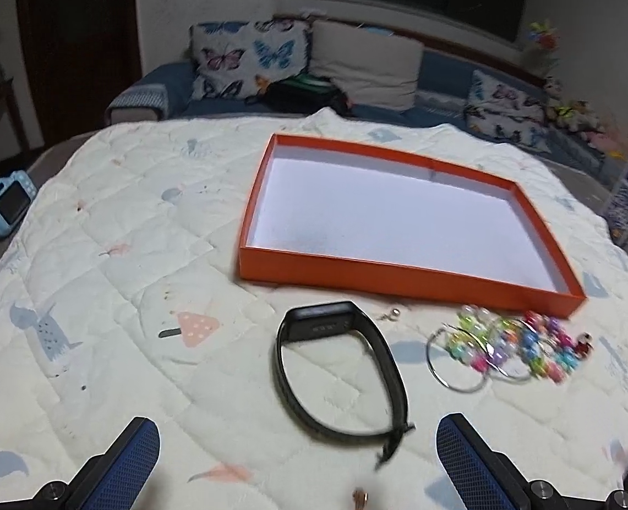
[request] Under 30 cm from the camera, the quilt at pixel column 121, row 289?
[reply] Yes
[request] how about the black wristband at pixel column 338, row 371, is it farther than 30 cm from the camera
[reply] No
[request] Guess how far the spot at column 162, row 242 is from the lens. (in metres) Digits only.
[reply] 0.260
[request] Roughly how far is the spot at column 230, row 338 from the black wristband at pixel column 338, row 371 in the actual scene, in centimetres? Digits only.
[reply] 6.9
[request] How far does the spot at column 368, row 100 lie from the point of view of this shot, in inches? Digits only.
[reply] 66.2
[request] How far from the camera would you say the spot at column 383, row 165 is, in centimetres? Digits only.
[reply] 37.1
